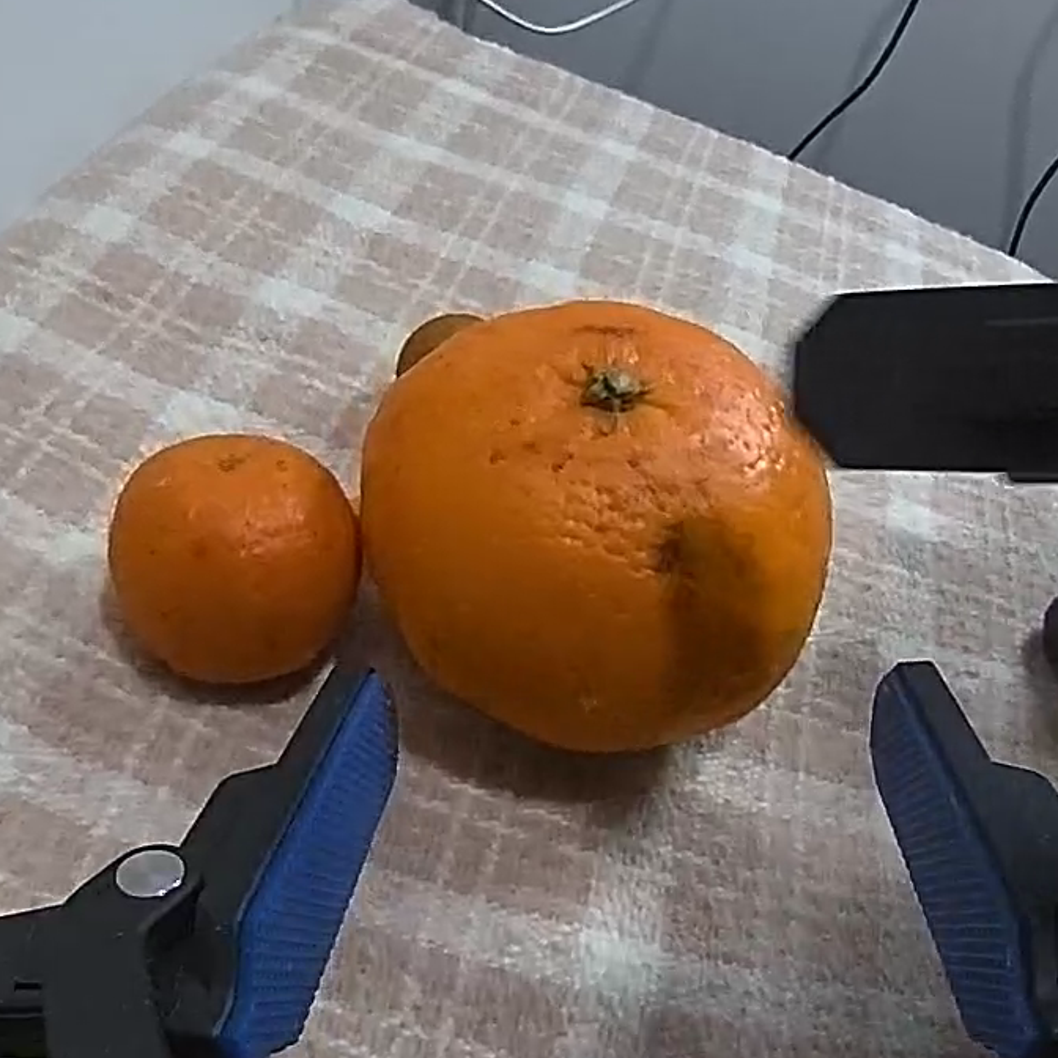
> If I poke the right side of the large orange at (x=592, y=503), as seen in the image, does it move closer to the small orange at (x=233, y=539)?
Yes
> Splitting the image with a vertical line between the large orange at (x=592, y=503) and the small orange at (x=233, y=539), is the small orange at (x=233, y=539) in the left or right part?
Left
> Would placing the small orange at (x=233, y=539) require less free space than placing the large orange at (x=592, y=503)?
Yes
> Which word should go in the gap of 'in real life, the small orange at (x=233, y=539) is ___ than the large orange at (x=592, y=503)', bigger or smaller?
Smaller
